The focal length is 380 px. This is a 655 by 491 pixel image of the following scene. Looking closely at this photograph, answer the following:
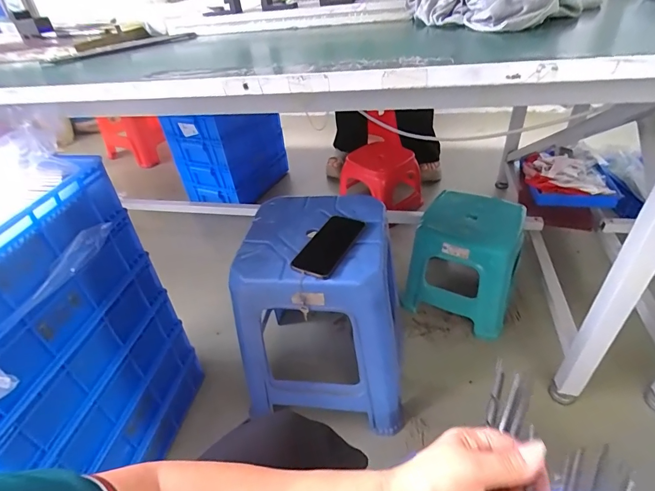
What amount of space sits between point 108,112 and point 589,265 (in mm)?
1297

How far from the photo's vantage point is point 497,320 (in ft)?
3.266

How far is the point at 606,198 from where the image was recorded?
1118 millimetres

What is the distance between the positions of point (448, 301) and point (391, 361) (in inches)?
13.44

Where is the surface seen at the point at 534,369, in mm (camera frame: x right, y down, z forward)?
(492, 294, 893)

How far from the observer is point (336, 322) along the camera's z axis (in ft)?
3.565

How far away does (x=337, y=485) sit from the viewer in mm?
299

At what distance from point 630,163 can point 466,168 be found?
0.600 m

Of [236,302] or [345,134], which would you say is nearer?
[236,302]

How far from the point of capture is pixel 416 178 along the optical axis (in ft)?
4.610

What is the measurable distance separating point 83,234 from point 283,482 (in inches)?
19.06

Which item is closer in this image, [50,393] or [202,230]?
[50,393]

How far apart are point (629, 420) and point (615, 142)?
1000mm

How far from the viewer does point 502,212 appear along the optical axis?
0.965 metres

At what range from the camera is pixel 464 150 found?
5.558 feet

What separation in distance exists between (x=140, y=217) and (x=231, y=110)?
1.100m

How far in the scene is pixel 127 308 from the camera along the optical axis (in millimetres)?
707

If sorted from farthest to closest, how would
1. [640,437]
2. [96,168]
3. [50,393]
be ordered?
[640,437] > [96,168] > [50,393]

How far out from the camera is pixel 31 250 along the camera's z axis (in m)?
0.541

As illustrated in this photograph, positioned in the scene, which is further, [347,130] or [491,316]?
[347,130]

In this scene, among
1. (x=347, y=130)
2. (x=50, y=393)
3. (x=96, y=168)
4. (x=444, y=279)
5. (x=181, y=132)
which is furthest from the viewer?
(x=347, y=130)

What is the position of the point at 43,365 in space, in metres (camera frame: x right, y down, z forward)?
(-0.413, 0.175, 0.549)

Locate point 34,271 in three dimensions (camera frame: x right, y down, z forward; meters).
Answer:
(-0.421, 0.038, 0.541)
